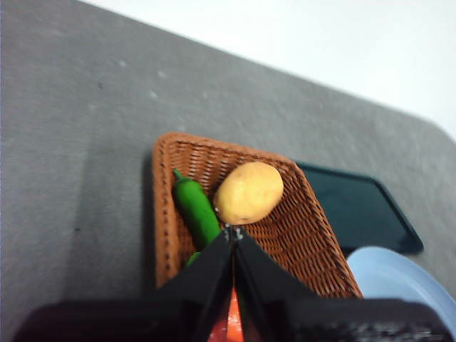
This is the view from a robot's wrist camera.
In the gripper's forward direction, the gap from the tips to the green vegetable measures 6.9 inches.
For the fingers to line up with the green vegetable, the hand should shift 1.4 inches to the left.
